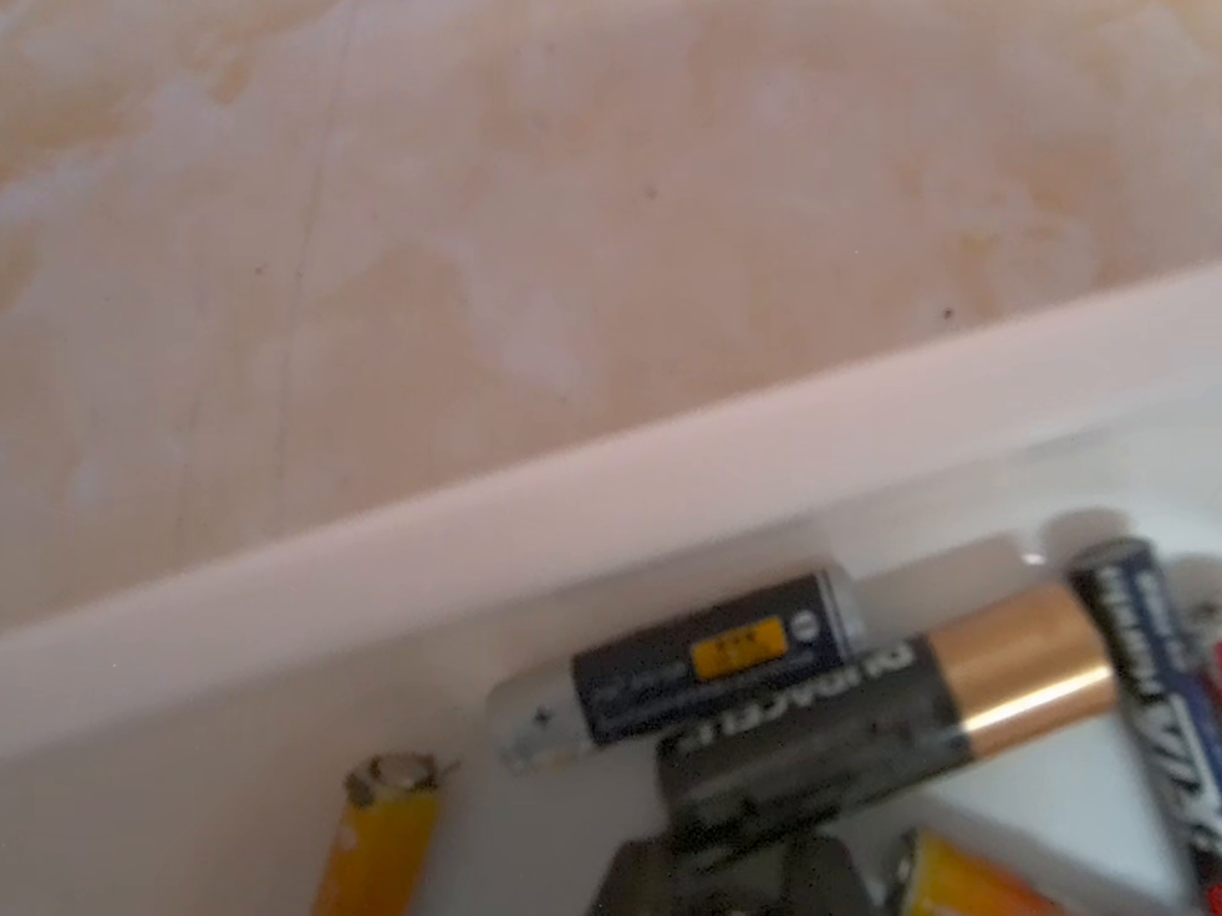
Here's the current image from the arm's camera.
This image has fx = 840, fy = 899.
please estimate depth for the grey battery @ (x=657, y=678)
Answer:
about 8.9 cm
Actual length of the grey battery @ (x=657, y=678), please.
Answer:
about 4.2 cm
